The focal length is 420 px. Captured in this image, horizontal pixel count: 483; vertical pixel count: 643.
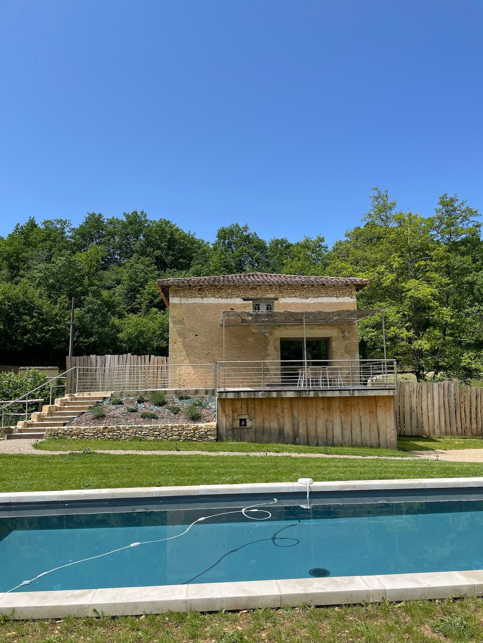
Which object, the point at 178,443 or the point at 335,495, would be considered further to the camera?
the point at 178,443

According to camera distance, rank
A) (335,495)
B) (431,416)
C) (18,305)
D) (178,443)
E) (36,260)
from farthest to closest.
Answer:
(36,260), (18,305), (431,416), (178,443), (335,495)

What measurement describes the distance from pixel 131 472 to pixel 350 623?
6197mm

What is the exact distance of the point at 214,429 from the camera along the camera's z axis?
13672 mm

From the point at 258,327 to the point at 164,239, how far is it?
37.9 metres

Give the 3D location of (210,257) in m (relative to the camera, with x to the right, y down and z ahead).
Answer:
(-3.42, -7.08, 46.38)

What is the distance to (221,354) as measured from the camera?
18.4 meters

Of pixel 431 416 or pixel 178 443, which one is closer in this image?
pixel 178 443

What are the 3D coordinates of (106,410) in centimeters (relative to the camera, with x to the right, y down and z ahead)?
(-485, 319, 1502)

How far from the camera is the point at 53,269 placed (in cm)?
3966

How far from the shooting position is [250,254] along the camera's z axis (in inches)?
1945

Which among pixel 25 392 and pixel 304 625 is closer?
pixel 304 625

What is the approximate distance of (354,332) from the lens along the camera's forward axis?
18781 mm

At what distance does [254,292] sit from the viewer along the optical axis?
18.9 metres

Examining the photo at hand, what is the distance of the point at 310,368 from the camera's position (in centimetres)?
1720

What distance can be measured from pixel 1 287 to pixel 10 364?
6917mm

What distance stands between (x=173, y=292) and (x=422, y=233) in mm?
16758

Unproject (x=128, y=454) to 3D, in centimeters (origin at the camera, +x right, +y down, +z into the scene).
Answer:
(-299, 354, 1108)

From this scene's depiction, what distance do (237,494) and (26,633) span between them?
14.1ft

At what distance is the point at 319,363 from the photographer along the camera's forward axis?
71.5 ft

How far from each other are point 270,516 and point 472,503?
3761mm

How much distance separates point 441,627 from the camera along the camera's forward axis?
136 inches

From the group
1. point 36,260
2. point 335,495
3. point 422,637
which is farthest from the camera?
point 36,260
